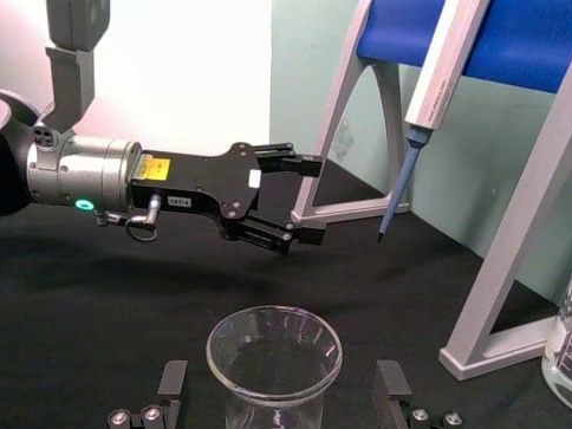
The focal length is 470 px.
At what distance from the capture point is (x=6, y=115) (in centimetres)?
32.9

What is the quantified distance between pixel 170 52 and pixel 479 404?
2.922 ft

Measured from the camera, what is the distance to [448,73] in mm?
369

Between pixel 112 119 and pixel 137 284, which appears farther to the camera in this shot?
pixel 112 119

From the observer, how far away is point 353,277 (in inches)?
18.73

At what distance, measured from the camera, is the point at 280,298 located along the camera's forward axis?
1.417 ft

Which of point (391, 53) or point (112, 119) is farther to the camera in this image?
point (112, 119)

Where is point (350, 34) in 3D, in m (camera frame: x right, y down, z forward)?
(0.070, -0.197, 0.518)

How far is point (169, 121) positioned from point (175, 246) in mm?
590

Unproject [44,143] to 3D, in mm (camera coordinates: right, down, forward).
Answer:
(-172, -51, 322)

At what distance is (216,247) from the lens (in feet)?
1.707

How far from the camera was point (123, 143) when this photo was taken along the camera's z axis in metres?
0.347

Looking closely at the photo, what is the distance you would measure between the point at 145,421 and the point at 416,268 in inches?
16.11

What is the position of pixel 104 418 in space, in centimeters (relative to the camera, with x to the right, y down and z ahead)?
(-11.9, 13.4, 29.4)

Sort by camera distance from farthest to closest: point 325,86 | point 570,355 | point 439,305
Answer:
point 325,86 > point 439,305 > point 570,355

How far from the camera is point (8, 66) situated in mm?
896

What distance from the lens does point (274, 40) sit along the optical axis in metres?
1.008

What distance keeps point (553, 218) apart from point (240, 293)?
30.0 cm

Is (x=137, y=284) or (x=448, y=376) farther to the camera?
(x=137, y=284)

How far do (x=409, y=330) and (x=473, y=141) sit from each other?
9.62 inches

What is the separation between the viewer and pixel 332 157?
82.8 cm

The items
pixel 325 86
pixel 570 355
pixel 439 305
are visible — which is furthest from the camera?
pixel 325 86

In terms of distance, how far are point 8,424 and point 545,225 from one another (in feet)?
1.553
